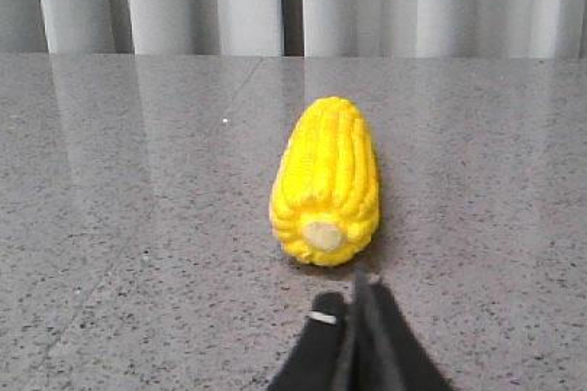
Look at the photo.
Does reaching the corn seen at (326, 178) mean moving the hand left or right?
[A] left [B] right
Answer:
A
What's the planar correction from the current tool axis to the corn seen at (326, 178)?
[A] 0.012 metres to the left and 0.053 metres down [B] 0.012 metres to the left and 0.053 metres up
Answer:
A
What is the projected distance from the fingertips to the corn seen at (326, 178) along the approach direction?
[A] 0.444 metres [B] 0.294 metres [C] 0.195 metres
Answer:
C
